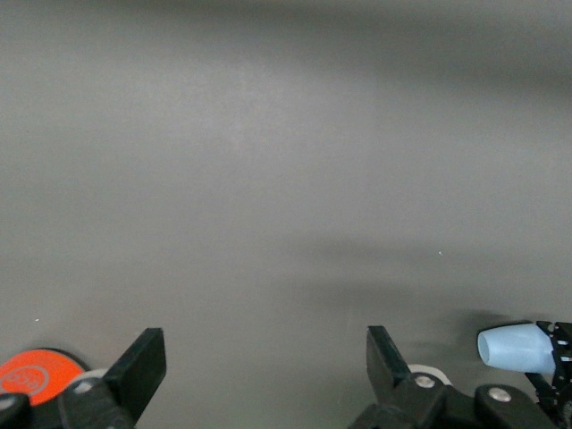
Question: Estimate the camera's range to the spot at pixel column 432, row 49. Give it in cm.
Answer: 52.5 cm

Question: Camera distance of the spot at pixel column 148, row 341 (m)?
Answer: 0.137 m

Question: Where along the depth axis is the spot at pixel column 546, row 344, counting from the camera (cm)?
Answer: 52.6 cm

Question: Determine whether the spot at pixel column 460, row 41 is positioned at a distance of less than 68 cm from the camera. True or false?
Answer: True

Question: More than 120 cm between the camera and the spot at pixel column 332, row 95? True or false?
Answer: False

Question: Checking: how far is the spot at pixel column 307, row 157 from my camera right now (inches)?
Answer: 22.0 in

